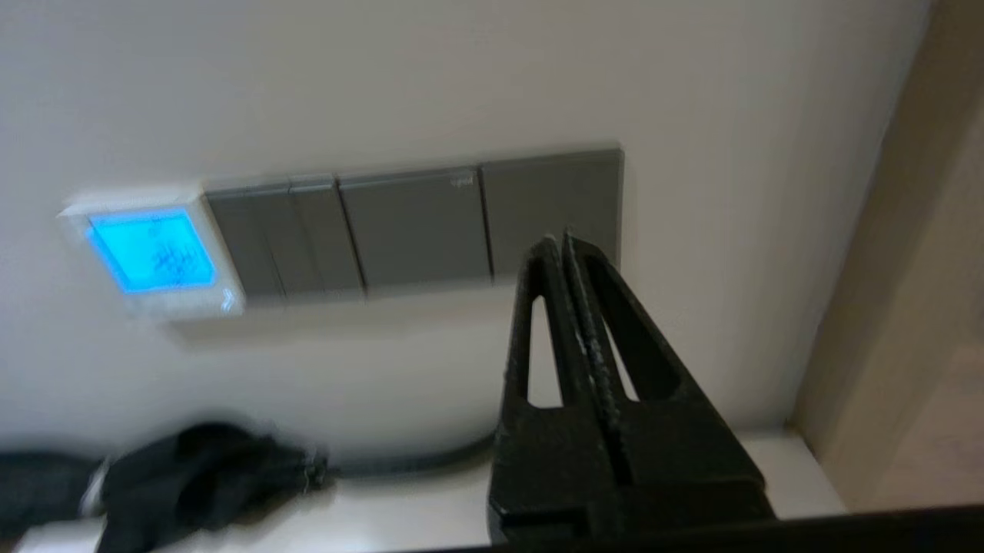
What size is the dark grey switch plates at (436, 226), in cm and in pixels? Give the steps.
Actual size ≈ 8.4 cm
Edge pixels: (353, 235), (484, 221)
Size in the image = √((484 − 353)² + (235 − 221)²) = 132 px
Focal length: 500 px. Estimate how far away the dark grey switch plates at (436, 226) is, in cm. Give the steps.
Depth = focal length × actual size / size in the image = 500 × 8.4 / 132 = 31.8 cm
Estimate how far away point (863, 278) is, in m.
0.32
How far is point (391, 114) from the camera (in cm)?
27.8
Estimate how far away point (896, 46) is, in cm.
26.1
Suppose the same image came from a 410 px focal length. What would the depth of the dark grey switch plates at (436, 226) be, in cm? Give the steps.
Depth = focal length × actual size / size in the image = 410 × 8.4 / 132 = 26.1 cm
